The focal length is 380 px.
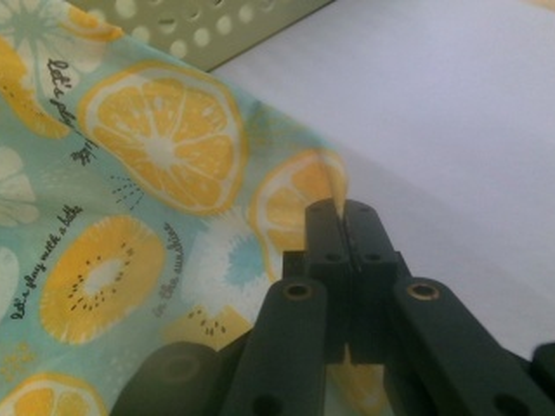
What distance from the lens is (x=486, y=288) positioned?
0.410 feet

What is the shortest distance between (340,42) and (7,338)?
0.687ft

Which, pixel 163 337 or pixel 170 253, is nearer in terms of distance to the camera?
pixel 163 337

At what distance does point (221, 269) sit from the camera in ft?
0.450

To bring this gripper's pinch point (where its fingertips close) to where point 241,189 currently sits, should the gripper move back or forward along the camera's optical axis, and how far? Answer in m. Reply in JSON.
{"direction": "forward", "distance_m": 0.038}

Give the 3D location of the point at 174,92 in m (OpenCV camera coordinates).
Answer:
(-0.039, -0.044, 0.145)

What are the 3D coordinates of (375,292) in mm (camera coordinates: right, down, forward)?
(21, 18, 78)

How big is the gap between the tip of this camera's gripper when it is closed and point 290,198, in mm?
31

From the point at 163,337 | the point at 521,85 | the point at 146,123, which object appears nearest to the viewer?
the point at 163,337

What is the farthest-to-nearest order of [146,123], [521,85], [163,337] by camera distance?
[521,85]
[146,123]
[163,337]

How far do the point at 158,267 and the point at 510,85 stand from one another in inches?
7.11

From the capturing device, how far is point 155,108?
0.145 meters

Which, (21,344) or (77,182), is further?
(77,182)

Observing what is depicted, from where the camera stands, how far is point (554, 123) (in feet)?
0.519

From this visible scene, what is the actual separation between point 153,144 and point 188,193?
23 millimetres

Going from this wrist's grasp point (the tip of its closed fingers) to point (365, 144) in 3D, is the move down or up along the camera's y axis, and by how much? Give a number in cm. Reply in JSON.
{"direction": "up", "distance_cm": 3.6}

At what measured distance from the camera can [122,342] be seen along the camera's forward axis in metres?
0.123

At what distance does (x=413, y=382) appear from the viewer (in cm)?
6.4

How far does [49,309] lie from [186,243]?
0.050m

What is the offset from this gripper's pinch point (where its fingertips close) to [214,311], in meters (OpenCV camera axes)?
(-0.037, 0.027, 0.014)

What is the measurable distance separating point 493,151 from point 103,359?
167 millimetres

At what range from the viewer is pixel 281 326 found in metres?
0.063

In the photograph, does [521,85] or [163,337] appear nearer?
[163,337]

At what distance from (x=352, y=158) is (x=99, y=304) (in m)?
0.116

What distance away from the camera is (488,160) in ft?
0.507

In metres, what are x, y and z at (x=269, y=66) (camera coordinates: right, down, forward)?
(-0.004, -0.082, 0.218)

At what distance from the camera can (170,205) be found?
0.522 feet
